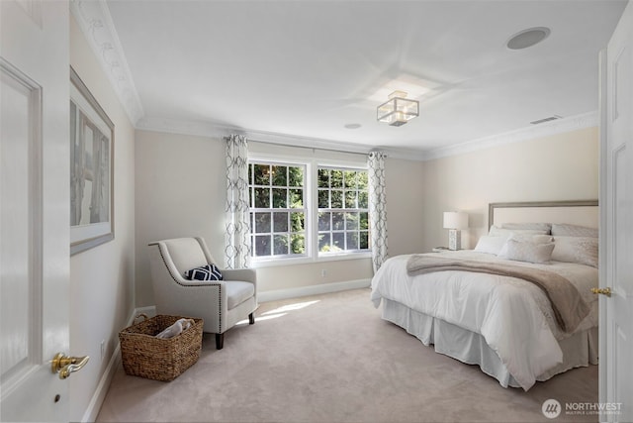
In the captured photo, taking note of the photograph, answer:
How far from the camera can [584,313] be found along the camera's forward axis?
8.00ft

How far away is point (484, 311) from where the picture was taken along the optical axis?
2.35m

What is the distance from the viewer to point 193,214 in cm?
395

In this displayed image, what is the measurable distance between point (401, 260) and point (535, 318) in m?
1.45

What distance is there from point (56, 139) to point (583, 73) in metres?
3.55

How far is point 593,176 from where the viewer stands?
11.6ft

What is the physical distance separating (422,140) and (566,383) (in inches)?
139

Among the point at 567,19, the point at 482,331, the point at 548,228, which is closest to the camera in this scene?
the point at 567,19

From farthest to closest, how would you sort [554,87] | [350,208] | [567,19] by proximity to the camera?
[350,208] > [554,87] > [567,19]

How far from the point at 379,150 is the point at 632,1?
4214 mm

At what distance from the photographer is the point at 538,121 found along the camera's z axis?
382 centimetres

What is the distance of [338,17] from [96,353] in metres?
2.67

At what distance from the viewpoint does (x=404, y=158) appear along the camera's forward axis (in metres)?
5.62

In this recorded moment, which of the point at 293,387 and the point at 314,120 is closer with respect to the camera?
the point at 293,387

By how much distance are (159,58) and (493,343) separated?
10.7 feet

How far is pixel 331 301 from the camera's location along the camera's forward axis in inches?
172

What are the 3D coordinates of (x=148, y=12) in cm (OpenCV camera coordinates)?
(-100, -119, 179)

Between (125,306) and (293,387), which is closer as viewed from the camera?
(293,387)

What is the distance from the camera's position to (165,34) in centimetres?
200

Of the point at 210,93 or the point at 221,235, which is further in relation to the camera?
the point at 221,235

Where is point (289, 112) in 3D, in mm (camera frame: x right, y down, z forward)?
(-317, -1152, 3488)

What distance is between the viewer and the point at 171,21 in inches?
73.4

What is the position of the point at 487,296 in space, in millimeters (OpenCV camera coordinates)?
(1344, 670, 2357)
